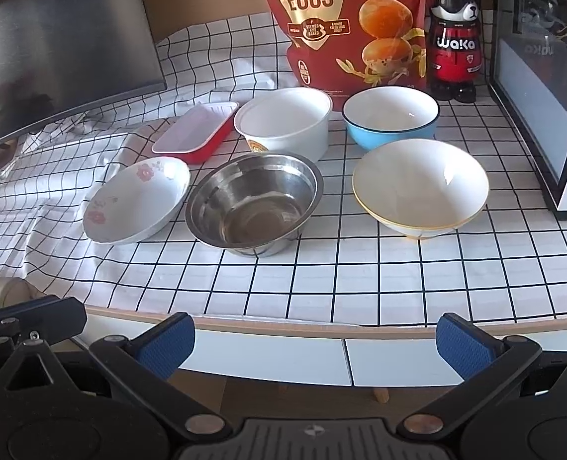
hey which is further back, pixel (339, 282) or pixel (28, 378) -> Pixel (339, 282)
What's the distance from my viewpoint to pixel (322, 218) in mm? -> 482 mm
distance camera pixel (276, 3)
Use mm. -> 561 mm
